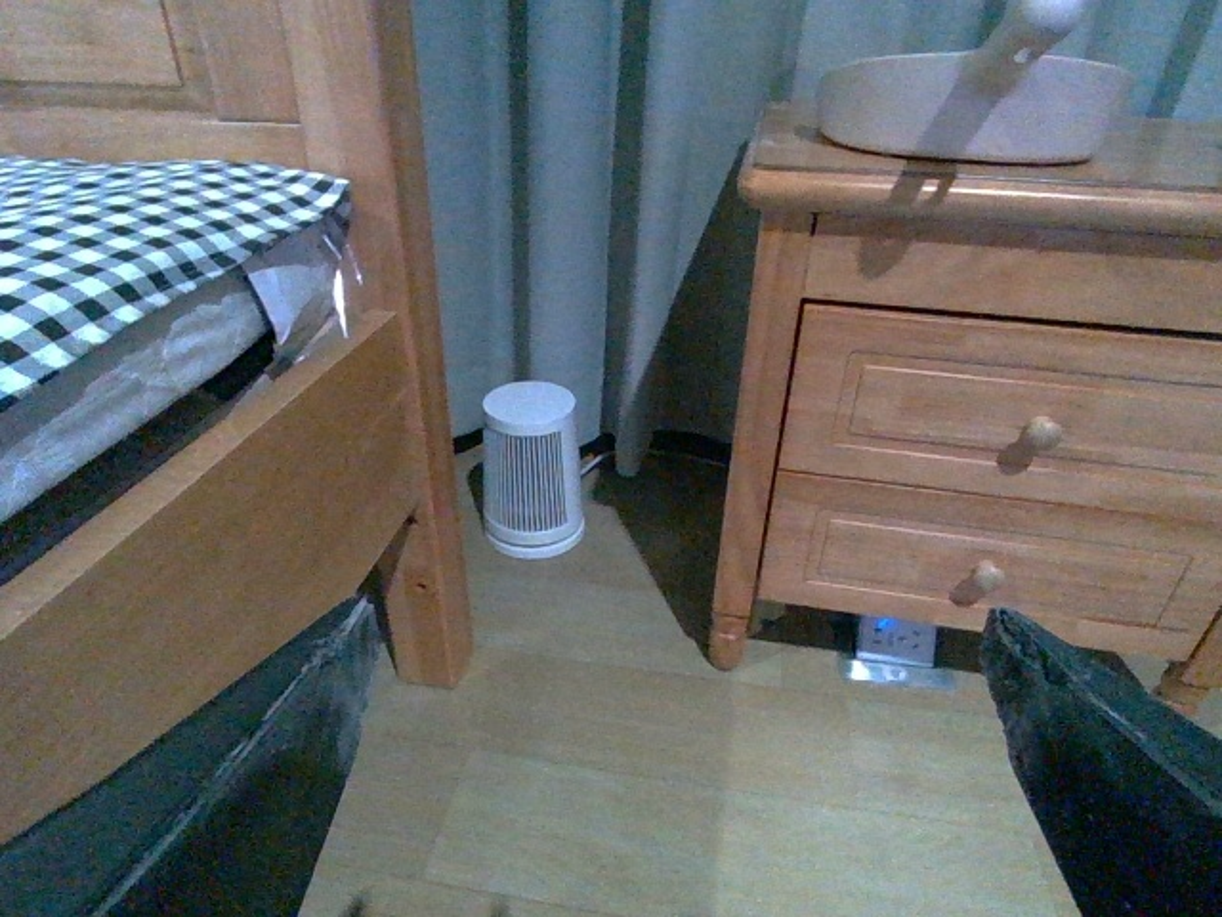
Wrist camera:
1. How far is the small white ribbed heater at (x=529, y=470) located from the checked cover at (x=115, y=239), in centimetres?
about 57.3 cm
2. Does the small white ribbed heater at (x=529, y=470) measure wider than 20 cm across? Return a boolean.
false
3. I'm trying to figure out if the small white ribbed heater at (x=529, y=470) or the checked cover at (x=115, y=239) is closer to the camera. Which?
the checked cover
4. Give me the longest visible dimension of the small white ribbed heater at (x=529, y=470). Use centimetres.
about 21.8 cm
